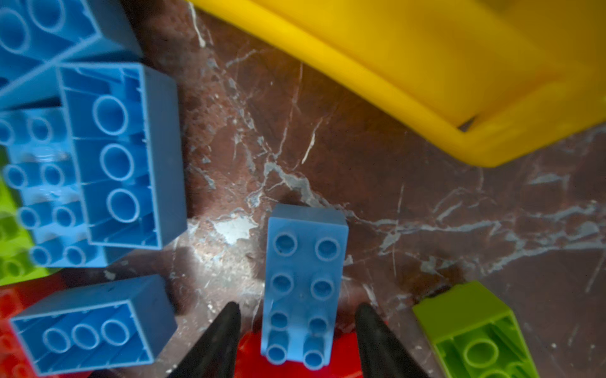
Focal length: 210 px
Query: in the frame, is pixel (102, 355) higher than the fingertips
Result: No.
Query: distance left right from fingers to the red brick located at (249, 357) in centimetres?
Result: 2.3 cm to the left.
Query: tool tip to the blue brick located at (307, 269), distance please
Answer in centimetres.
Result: Around 2.4 cm, I'd say.
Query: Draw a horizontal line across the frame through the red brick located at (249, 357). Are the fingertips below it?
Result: No.
